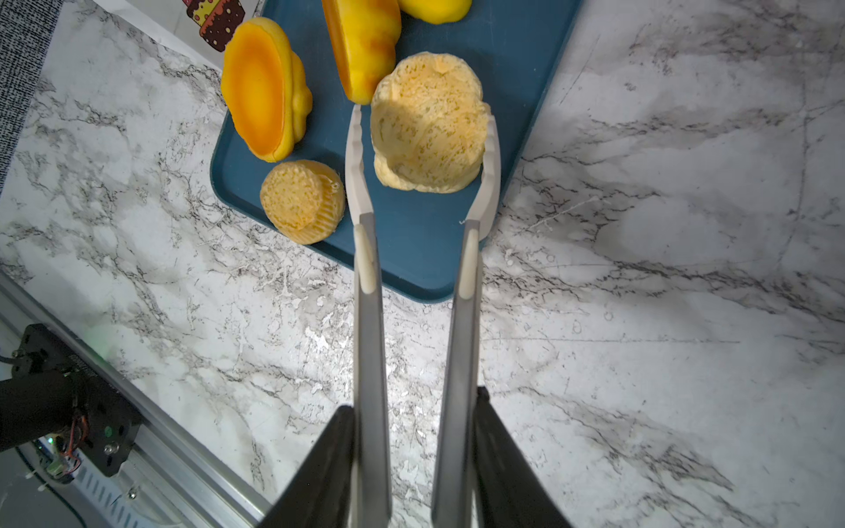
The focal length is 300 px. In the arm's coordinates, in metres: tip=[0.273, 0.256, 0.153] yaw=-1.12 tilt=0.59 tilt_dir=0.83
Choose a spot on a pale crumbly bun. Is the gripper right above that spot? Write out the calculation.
Pale crumbly bun: at (428, 123)
Where the gripper would land: (413, 424)
Offset right in the image ~ -0.010 m (as if seen from straight overhead; perspective puts the point's pixel right of the landing spot)
Offset up in the image ~ 0.131 m
Image right, in the arm's axes = (cos(yaw), sin(yaw)) = (cos(-1.12), sin(-1.12)) = (0.436, -0.900)
Image up, in the arm's axes = (-sin(yaw), cos(yaw)) = (0.900, 0.436)
Move = offset right * image right + offset up * image up = -0.010 * (0.436, -0.900) + 0.131 * (0.900, 0.436) = (0.114, 0.066) m
New position = tip + move = (0.273, 0.256) + (0.114, 0.066) = (0.387, 0.322) m
Length of the move = sqrt(0.114**2 + 0.066**2) = 0.132 m
Lined up (within 0.02 m)? 0.132 >= 0.02, so no
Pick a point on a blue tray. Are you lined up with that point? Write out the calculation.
Blue tray: at (411, 242)
Where the gripper would land: (413, 424)
Offset right in the image ~ -0.037 m
Offset up in the image ~ 0.073 m
Image right, in the arm's axes = (cos(yaw), sin(yaw)) = (cos(-1.12), sin(-1.12)) = (0.436, -0.900)
Image up, in the arm's axes = (-sin(yaw), cos(yaw)) = (0.900, 0.436)
Move = offset right * image right + offset up * image up = -0.037 * (0.436, -0.900) + 0.073 * (0.900, 0.436) = (0.050, 0.065) m
New position = tip + move = (0.273, 0.256) + (0.050, 0.065) = (0.323, 0.321) m
Length of the move = sqrt(0.050**2 + 0.065**2) = 0.082 m
Lined up (within 0.02 m)? 0.082 >= 0.02, so no
